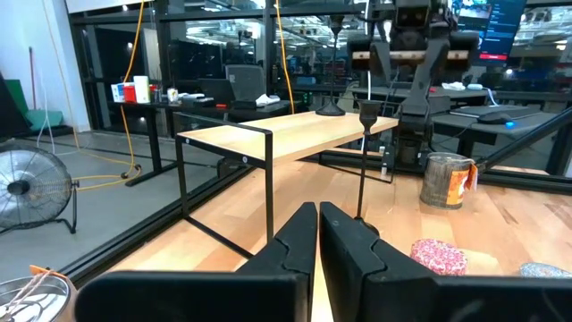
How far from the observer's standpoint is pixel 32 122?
11.674 feet

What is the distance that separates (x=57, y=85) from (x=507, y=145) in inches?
176.45

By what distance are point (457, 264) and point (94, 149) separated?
424.8 cm

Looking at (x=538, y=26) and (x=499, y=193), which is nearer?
(x=499, y=193)

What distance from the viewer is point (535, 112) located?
124.5cm

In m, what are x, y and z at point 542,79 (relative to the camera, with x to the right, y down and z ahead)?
(2.318, -0.776, 2.621)

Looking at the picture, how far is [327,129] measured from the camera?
1.655 ft

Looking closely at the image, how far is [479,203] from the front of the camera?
565 mm

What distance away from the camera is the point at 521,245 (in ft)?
1.412

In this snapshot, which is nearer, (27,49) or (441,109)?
(441,109)

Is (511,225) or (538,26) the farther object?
(538,26)

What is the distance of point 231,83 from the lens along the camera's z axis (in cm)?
265.1

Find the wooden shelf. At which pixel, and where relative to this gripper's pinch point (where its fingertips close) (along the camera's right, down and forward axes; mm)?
(308, 132), offset (23, -70, 361)

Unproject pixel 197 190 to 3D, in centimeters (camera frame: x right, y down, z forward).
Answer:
(-18.0, 5.1, 56.8)

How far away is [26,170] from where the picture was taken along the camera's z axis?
1348 mm

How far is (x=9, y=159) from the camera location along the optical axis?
1322 mm

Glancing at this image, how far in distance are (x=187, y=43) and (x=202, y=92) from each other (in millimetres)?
1144

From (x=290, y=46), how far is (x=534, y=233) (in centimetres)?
290.1
